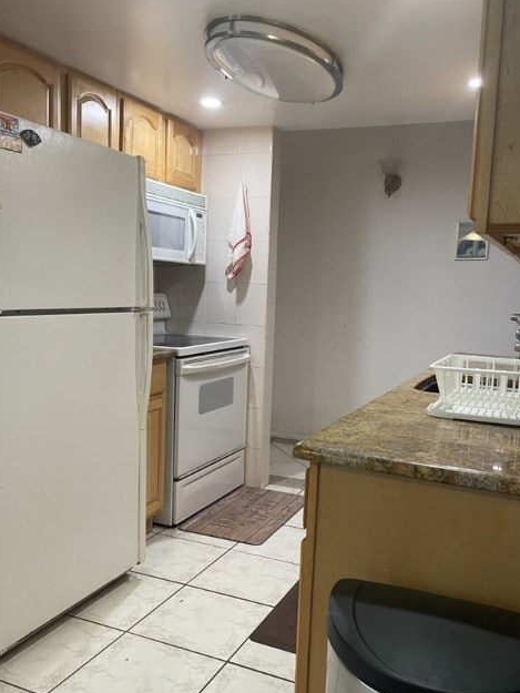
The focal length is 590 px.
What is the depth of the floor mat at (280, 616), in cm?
223.4
